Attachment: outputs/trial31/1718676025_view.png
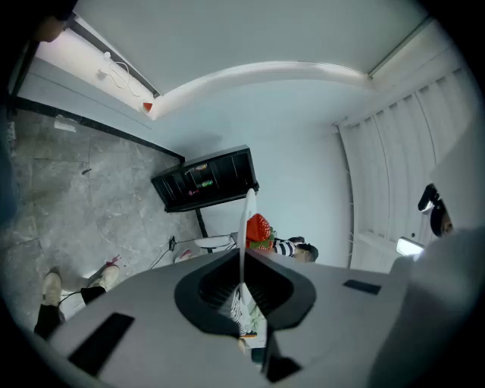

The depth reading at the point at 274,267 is 7 centimetres.
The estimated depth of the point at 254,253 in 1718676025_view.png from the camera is 10 centimetres.
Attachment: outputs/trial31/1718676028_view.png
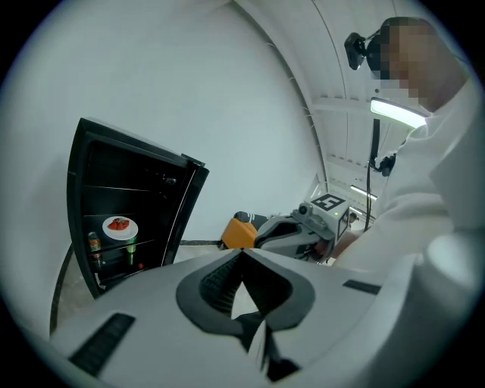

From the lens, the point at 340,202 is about 19 centimetres away.
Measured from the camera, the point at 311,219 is 19 centimetres away.
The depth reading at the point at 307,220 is 20 centimetres.
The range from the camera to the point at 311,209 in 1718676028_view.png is 20 centimetres.
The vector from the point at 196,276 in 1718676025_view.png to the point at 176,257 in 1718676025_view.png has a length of 153 centimetres.
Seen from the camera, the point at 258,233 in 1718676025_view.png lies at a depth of 12 centimetres.
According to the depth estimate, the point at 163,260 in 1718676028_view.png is 47 centimetres from the camera.
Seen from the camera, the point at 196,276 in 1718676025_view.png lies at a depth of 6 centimetres.
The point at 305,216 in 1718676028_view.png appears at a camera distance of 20 centimetres.
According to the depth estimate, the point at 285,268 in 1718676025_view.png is 7 centimetres from the camera.
